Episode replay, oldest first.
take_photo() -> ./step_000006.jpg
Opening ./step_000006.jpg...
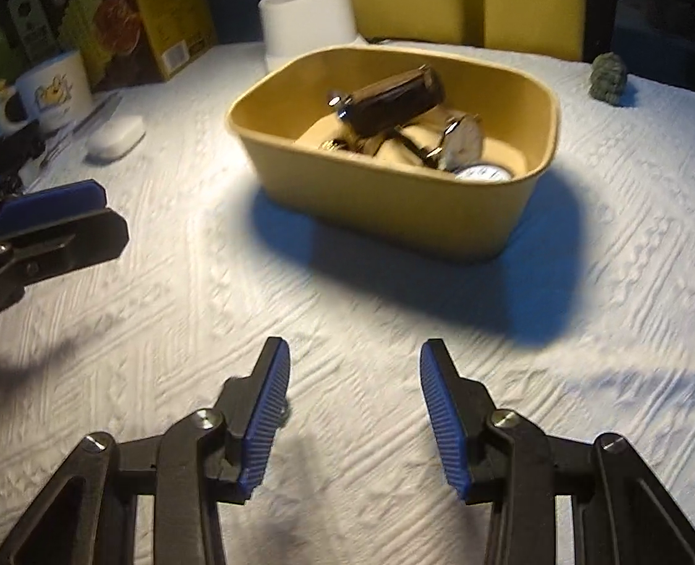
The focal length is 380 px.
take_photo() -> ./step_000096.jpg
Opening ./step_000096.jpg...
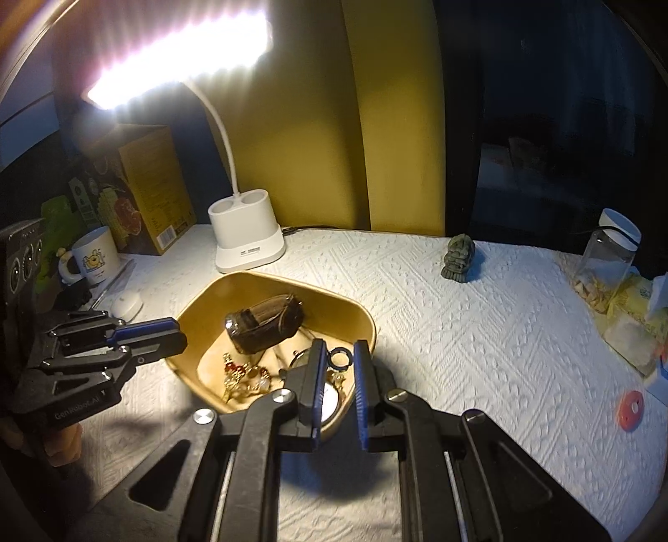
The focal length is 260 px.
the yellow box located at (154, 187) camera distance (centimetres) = 34
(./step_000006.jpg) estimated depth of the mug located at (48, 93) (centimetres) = 30
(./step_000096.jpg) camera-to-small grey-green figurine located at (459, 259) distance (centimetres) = 26
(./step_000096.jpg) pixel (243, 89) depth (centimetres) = 25
